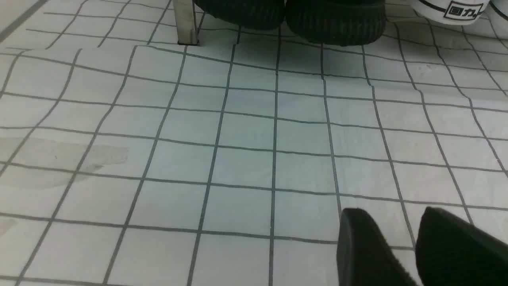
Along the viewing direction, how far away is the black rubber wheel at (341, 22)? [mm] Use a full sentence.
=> In this image, the depth of the black rubber wheel at (341, 22) is roughly 337 mm.
